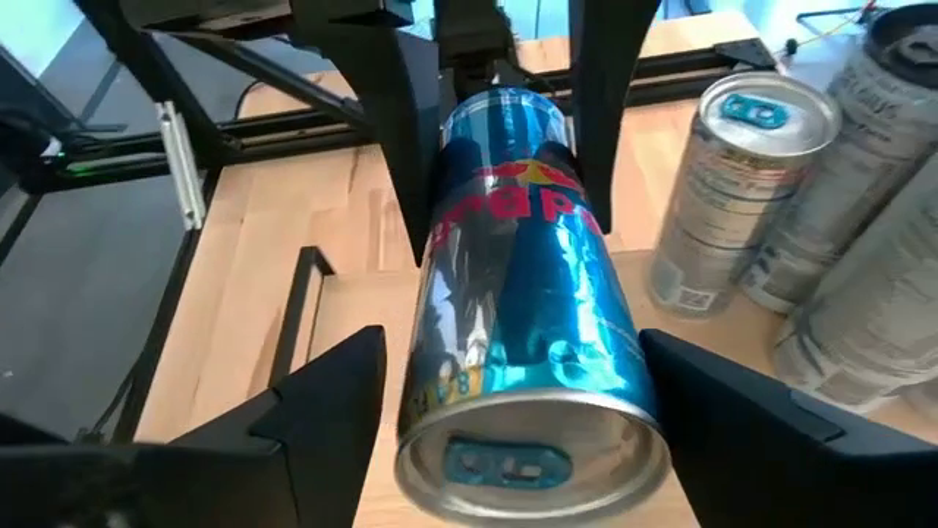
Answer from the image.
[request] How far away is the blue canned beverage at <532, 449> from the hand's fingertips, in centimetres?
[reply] About 2.8 cm from the blue canned beverage at <532, 449>.
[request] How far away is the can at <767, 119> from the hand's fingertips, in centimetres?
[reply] About 15.3 cm from the can at <767, 119>.
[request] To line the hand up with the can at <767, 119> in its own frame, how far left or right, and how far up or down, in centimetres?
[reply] The alignment correction needed for the can at <767, 119> in gripper coordinates is 10.5 cm to the right and 4.3 cm up.
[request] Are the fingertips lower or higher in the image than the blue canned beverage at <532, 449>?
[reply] The fingertips are higher in the image.
